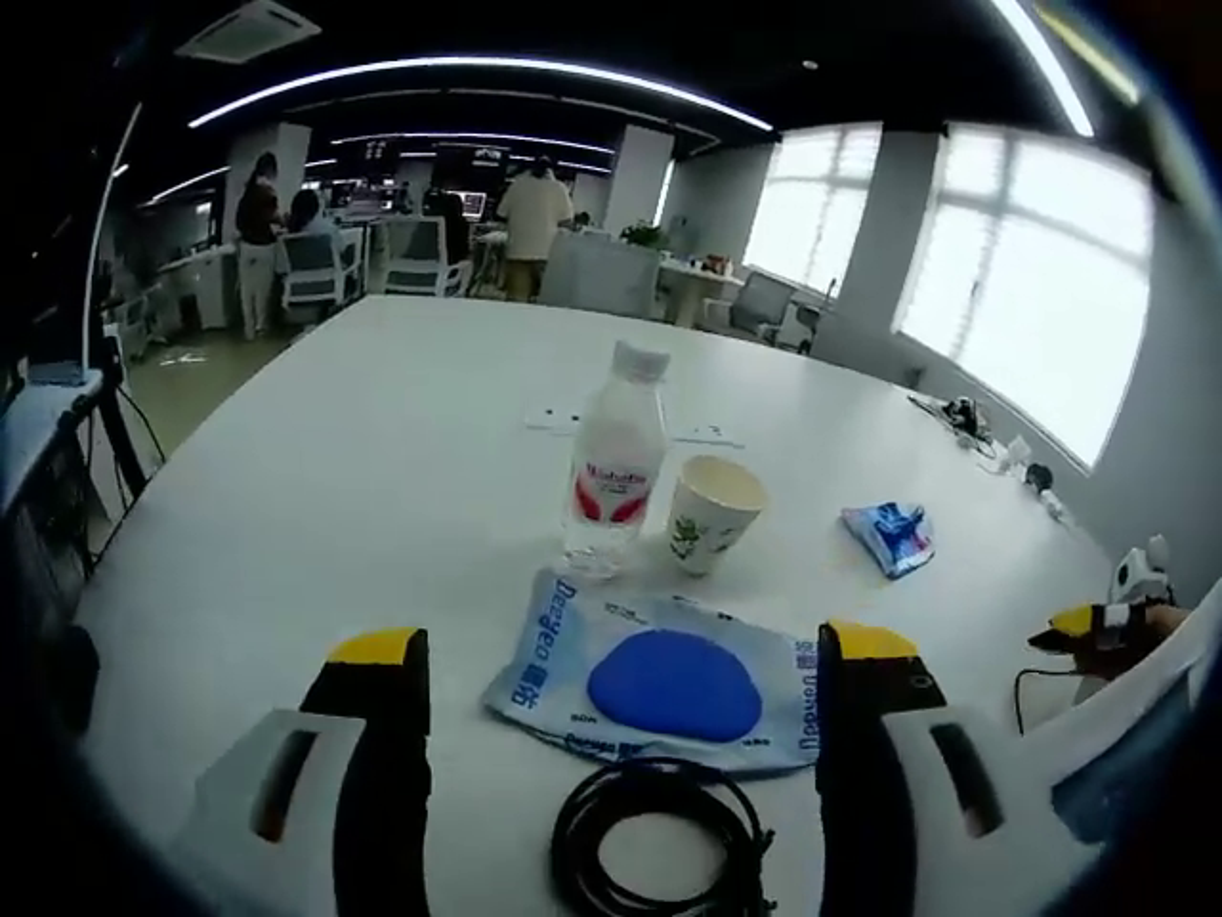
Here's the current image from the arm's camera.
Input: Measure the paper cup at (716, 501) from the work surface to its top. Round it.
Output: 8 cm.
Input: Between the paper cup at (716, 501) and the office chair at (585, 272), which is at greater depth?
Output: The office chair.
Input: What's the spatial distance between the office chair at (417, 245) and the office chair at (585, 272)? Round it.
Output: 138 cm.
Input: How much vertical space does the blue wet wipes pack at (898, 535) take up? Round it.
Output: 4 cm.
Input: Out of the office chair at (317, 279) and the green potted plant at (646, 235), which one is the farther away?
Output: The green potted plant.
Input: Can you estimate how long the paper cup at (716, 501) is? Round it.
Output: 9 cm.
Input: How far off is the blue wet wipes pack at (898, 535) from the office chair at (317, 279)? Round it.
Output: 300 cm.
